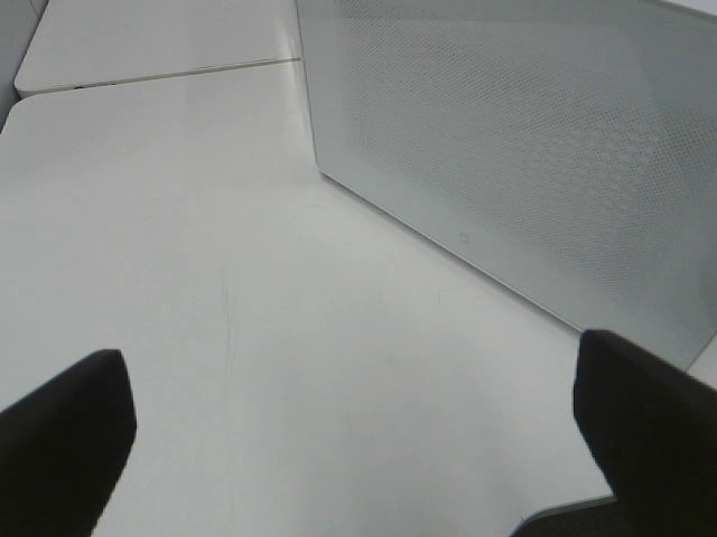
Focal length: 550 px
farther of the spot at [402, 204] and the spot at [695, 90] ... the spot at [402, 204]
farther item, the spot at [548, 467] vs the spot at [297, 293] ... the spot at [297, 293]
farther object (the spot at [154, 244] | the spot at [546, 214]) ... the spot at [154, 244]
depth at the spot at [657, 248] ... 31.1 centimetres
